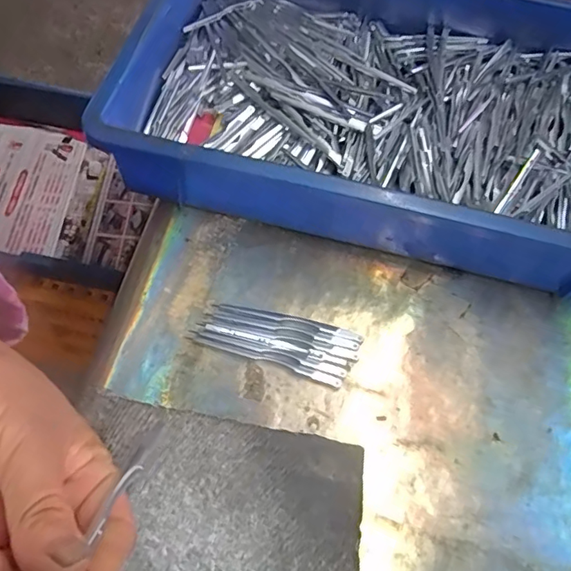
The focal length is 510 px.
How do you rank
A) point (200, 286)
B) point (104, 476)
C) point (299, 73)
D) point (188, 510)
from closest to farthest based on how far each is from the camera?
point (104, 476) < point (188, 510) < point (200, 286) < point (299, 73)

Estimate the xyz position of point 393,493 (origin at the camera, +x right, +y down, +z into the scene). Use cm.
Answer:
(6.5, 12.8, 32.5)

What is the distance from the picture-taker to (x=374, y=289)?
1.293ft

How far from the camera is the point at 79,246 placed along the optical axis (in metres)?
0.688

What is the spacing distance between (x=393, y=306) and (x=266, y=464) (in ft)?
0.554

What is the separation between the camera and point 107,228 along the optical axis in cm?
70.5

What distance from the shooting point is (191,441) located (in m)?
0.269

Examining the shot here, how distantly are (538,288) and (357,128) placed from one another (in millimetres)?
191

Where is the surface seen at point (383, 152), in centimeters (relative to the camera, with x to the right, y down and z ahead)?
(8.1, -11.2, 42.8)

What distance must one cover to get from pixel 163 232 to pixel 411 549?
0.893 feet

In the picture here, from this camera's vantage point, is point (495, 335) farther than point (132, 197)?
No

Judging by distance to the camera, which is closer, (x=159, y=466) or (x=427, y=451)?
(x=159, y=466)

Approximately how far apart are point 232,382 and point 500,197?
252 mm

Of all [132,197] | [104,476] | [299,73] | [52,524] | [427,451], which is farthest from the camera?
[132,197]

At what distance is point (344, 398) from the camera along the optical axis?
350 millimetres

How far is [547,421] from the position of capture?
1.172 ft

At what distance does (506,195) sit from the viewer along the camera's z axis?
0.408 metres

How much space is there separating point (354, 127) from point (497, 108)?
0.428ft

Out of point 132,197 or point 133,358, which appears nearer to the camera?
point 133,358

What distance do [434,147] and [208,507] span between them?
316mm

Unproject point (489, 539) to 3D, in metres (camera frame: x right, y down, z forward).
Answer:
(0.120, 0.150, 0.317)

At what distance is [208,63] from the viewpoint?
17.59 inches

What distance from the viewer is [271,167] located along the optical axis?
0.337 m
